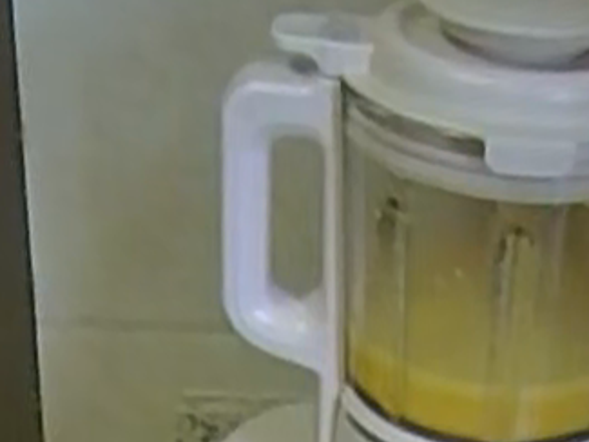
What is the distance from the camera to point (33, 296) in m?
0.951

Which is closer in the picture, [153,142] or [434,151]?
[434,151]

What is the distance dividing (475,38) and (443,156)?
5.6cm

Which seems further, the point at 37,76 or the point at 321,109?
the point at 37,76

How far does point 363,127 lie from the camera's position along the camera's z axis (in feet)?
1.840

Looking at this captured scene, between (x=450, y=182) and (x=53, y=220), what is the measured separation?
45.8 centimetres

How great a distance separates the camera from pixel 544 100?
516 millimetres

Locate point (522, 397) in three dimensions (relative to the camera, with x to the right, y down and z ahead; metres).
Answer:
(0.092, 0.072, 0.571)

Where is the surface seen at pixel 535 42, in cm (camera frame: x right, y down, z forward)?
(9.2, -6.8, 53.9)

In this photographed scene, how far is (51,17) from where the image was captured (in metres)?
0.899

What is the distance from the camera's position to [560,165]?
0.519 m

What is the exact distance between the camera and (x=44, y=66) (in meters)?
0.917

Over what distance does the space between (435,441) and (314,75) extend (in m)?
0.160

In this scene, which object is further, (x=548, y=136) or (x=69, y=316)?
(x=69, y=316)

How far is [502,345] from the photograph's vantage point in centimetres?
56.1

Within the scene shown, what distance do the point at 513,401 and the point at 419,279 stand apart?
0.206ft

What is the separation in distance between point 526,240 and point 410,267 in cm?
5.2

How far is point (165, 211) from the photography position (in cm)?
94.5

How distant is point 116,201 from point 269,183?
0.351 m

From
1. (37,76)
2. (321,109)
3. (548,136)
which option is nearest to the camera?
(548,136)

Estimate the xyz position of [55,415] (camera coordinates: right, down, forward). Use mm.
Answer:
(-162, 133, 994)

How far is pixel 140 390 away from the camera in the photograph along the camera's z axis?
0.975 meters

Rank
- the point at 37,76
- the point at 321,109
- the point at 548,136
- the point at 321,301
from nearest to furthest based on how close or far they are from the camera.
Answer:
the point at 548,136
the point at 321,109
the point at 321,301
the point at 37,76
